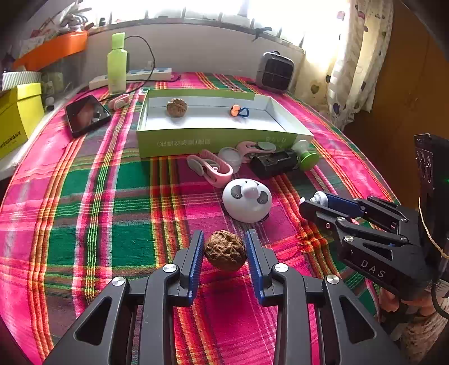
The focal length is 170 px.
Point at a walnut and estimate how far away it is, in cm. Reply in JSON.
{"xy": [225, 250], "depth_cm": 10.1}
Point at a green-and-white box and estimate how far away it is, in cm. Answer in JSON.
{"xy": [213, 142], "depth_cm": 19.1}
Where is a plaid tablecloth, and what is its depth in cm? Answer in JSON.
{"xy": [118, 230], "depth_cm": 12.2}
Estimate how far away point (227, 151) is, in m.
0.184
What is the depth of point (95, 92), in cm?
30.6
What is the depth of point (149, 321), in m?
0.044
